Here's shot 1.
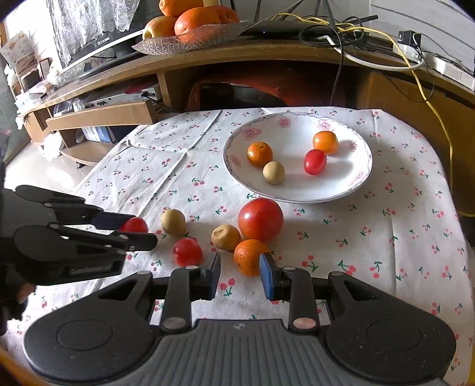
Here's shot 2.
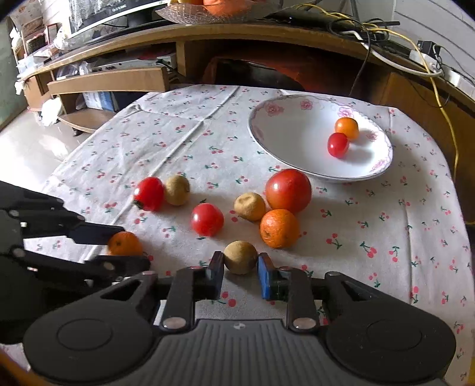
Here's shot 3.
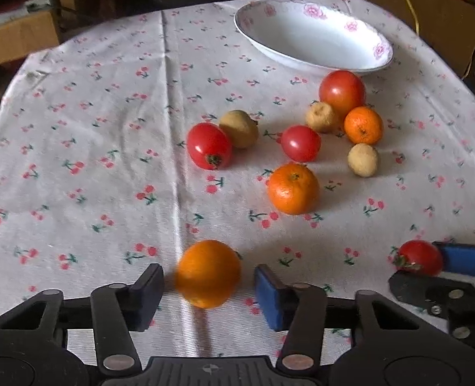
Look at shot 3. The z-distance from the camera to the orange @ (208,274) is 14 centimetres.
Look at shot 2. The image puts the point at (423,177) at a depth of 23 centimetres.
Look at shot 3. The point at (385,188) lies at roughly 21 centimetres from the camera.
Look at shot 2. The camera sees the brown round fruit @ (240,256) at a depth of 14 centimetres.
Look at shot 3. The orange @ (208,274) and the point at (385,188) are 15 centimetres apart.
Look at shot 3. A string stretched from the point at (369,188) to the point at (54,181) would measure 23 centimetres.
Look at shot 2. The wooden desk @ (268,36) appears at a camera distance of 29 centimetres.
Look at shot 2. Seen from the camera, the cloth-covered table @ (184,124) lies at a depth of 31 centimetres.
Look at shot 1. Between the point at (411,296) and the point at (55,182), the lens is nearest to the point at (411,296).
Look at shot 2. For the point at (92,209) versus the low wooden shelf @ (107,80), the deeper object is the low wooden shelf @ (107,80).
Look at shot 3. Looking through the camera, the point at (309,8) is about 35 centimetres away.
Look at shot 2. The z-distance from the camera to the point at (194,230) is 20 centimetres.
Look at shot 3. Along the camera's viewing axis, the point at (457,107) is 29 centimetres out.
